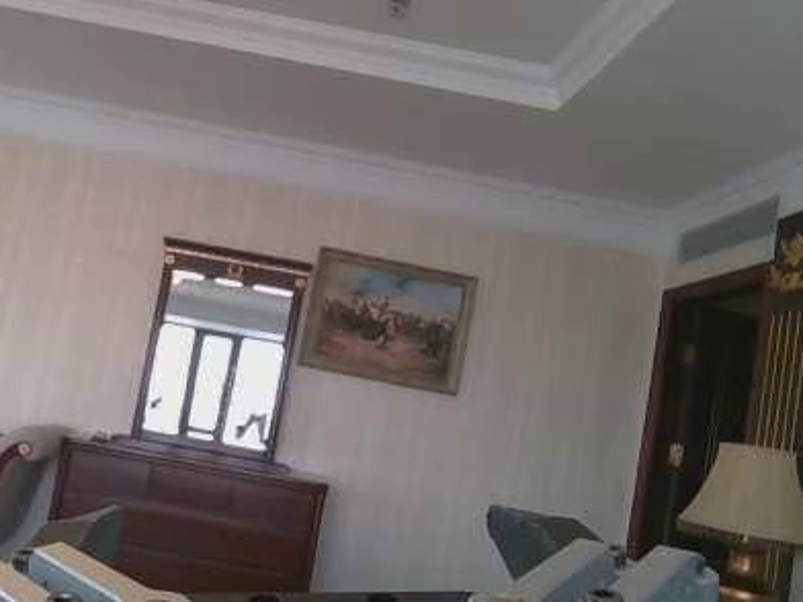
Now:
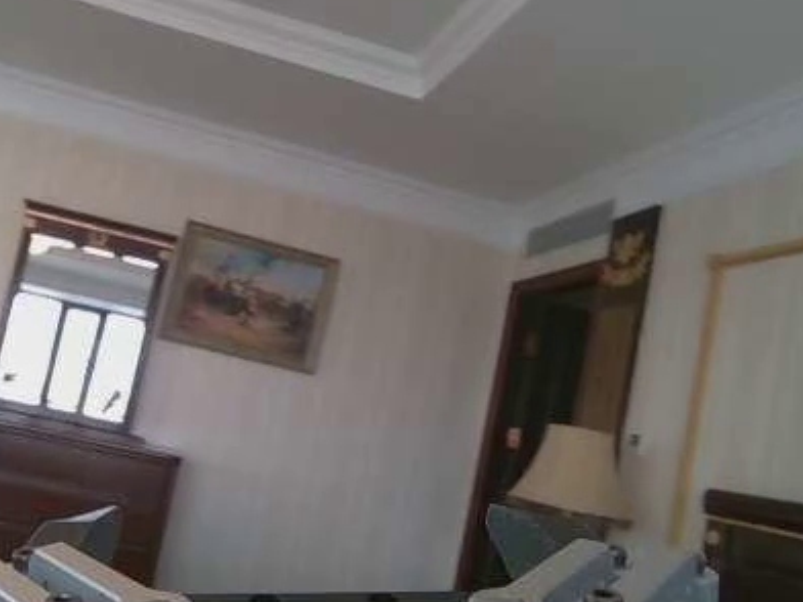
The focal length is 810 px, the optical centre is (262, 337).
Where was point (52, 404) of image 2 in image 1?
[195, 432]
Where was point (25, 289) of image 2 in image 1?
[171, 321]
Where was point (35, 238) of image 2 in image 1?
[177, 274]
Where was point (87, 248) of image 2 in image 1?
[224, 281]
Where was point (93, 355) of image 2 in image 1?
[229, 381]
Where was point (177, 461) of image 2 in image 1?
[322, 488]
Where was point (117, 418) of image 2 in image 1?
[261, 446]
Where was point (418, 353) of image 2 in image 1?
[566, 369]
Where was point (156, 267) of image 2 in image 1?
[292, 295]
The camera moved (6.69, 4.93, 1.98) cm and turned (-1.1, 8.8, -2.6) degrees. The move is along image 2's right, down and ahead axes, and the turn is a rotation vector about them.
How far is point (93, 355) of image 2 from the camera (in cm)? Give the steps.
In image 1: (229, 381)
Lens distortion: small
Without the rotation = (229, 381) rotated by (1.1, -8.8, 2.6) degrees = (101, 362)
Shift in x = 101 − 93 = 8 px, too small to triangulate
Estimated depth ≈ 379.8 cm
